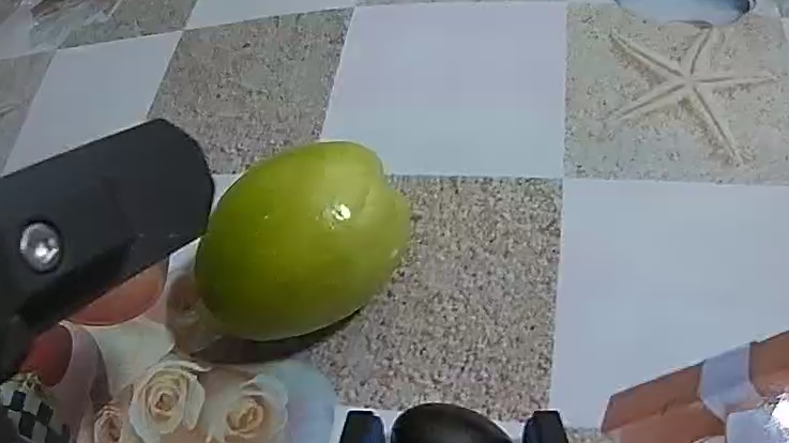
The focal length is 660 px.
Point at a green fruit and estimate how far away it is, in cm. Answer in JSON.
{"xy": [308, 234], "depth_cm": 12.9}
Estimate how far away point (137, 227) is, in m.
0.082
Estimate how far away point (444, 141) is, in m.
0.172
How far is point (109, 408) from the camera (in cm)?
15.5
